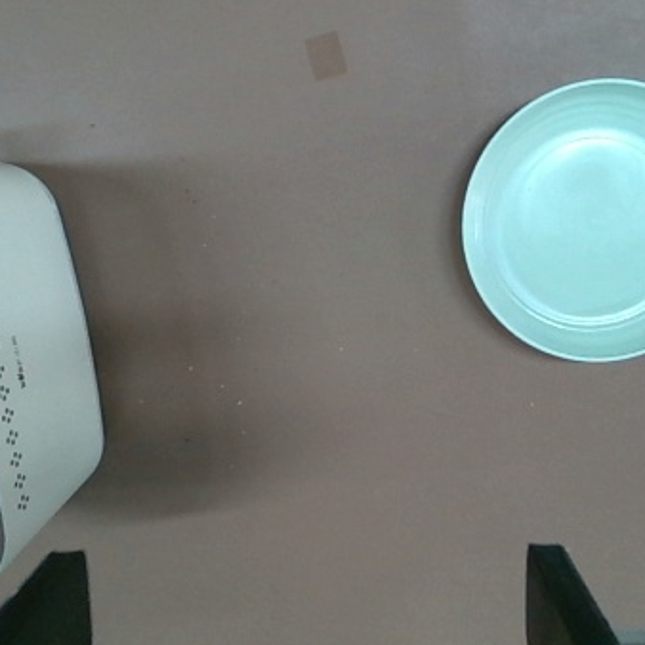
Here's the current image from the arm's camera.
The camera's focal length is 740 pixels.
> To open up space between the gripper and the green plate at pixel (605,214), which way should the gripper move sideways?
left
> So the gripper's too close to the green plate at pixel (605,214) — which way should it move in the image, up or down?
down
